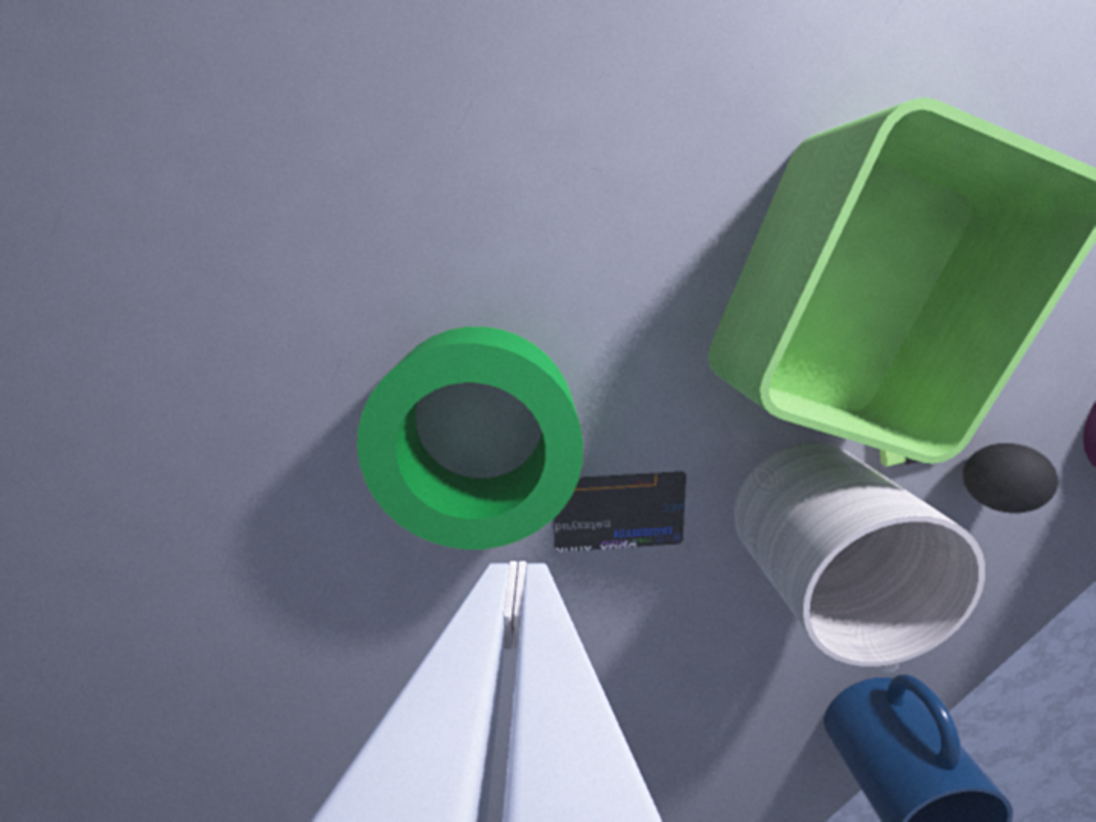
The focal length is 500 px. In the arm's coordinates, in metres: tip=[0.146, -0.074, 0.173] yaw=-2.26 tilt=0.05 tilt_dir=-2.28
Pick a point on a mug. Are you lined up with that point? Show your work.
Mug: at (874, 576)
Where the gripper would land: (521, 406)
Offset right in the image ≈ 0.213 m
Offset up in the image ≈ -0.102 m
Image right, in the arm's axes = (cos(yaw), sin(yaw)) = (cos(-2.26), sin(-2.26)) = (-0.636, -0.772)
Image up, in the arm's axes = (-sin(yaw), cos(yaw)) = (0.772, -0.636)
Move = offset right × image right + offset up × image up = 0.213 × (-0.636, -0.772) + (-0.102) × (0.772, -0.636) = (-0.214, -0.100) m
Target = tip + move = (0.146, -0.074) + (-0.214, -0.100) = (-0.068, -0.174) m
Length of the move = √((-0.214)² + (-0.100)²) = 0.236 m
Lined up (within 0.02 m)? 0.236 ≥ 0.02, so no
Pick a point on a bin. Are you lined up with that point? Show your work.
Bin: at (904, 276)
Where the gripper would land: (521, 406)
Offset right in the image ≈ 0.217 m
Offset up in the image ≈ 0.074 m
Image right, in the arm's axes = (cos(yaw), sin(yaw)) = (cos(-2.26), sin(-2.26)) = (-0.636, -0.772)
Image up, in the arm's axes = (-sin(yaw), cos(yaw)) = (0.772, -0.636)
Move = offset right × image right + offset up × image up = 0.217 × (-0.636, -0.772) + 0.074 × (0.772, -0.636) = (-0.081, -0.215) m
Target = tip + move = (0.146, -0.074) + (-0.081, -0.215) = (0.065, -0.289) m
Length of the move = √((-0.081)² + (-0.215)²) = 0.230 m
Lined up (within 0.02 m)? 0.230 ≥ 0.02, so no
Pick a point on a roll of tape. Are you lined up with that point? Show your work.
Roll of tape: at (446, 492)
Where the gripper would land: (521, 406)
Offset right in the image ≈ -0.043 m
Offset up in the image ≈ -0.042 m
Image right, in the arm's axes = (cos(yaw), sin(yaw)) = (cos(-2.26), sin(-2.26)) = (-0.636, -0.772)
Image up, in the arm's axes = (-sin(yaw), cos(yaw)) = (0.772, -0.636)
Move = offset right × image right + offset up × image up = -0.043 × (-0.636, -0.772) + (-0.042) × (0.772, -0.636) = (-0.005, 0.060) m
Target = tip + move = (0.146, -0.074) + (-0.005, 0.060) = (0.141, -0.014) m
Length of the move = √((-0.005)² + 0.060²) = 0.060 m
Lined up (within 0.02 m)? 0.060 ≥ 0.02, so no
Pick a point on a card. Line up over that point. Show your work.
Card: at (623, 512)
Where the gripper would land: (521, 406)
Offset right in the image ≈ 0.064 m
Offset up in the image ≈ -0.073 m
Image right, in the arm's axes = (cos(yaw), sin(yaw)) = (cos(-2.26), sin(-2.26)) = (-0.636, -0.772)
Image up, in the arm's axes = (-sin(yaw), cos(yaw)) = (0.772, -0.636)
Move = offset right × image right + offset up × image up = 0.064 × (-0.636, -0.772) + (-0.073) × (0.772, -0.636) = (-0.097, -0.003) m
Target = tip + move = (0.146, -0.074) + (-0.097, -0.003) = (0.049, -0.077) m
Length of the move = √((-0.097)² + (-0.003)²) = 0.097 m
Already lined up (within 0.02 m)? 0.097 ≥ 0.02, so no
